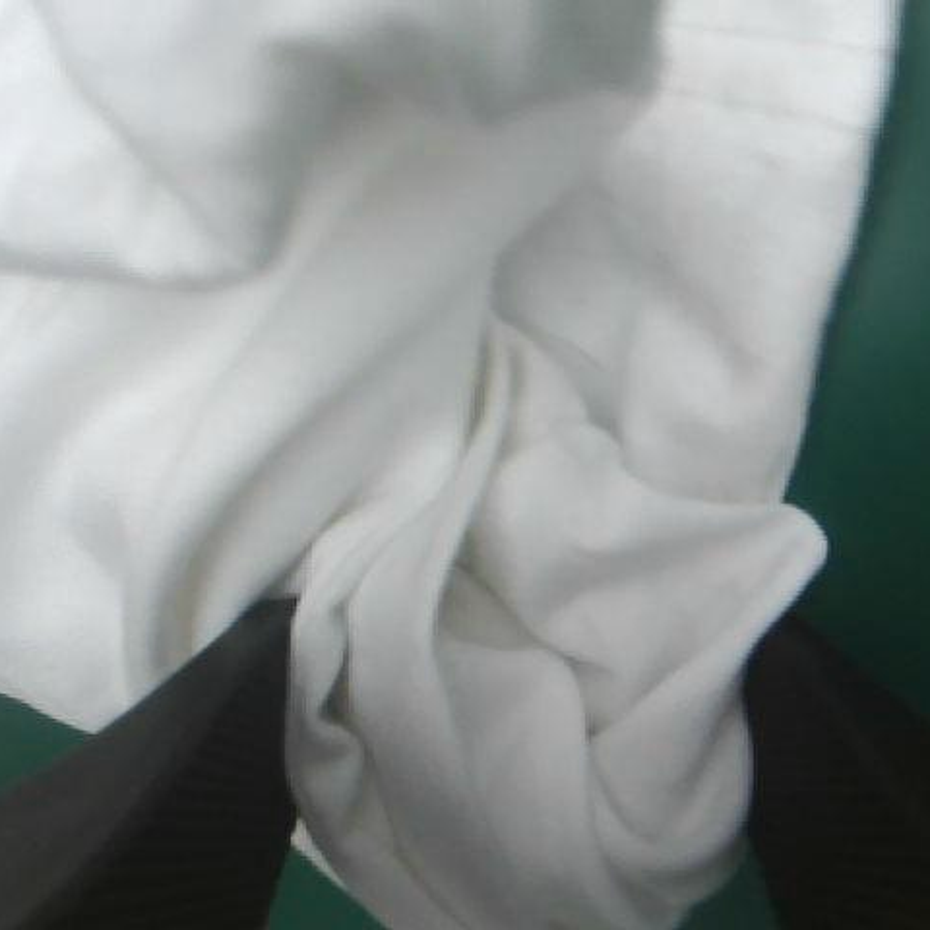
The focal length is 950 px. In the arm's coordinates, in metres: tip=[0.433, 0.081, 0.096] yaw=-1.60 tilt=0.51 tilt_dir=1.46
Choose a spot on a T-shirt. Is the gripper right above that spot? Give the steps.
T-shirt: pixel (382, 386)
Where the gripper would land: (525, 671)
Offset right in the image ≈ -0.017 m
Offset up in the image ≈ 0.037 m
Image right, in the arm's axes = (cos(yaw), sin(yaw)) = (cos(-1.60), sin(-1.60)) = (-0.029, -1.000)
Image up, in the arm's axes = (-sin(yaw), cos(yaw)) = (1.000, -0.029)
Move = offset right × image right + offset up × image up = -0.017 × (-0.029, -1.000) + 0.037 × (1.000, -0.029) = (0.037, 0.016) m
Target = tip + move = (0.433, 0.081) + (0.037, 0.016) = (0.470, 0.097) m
Length of the move = √(0.037² + 0.016²) = 0.040 m
Lined up (within 0.02 m)? 0.040 ≥ 0.02, so no
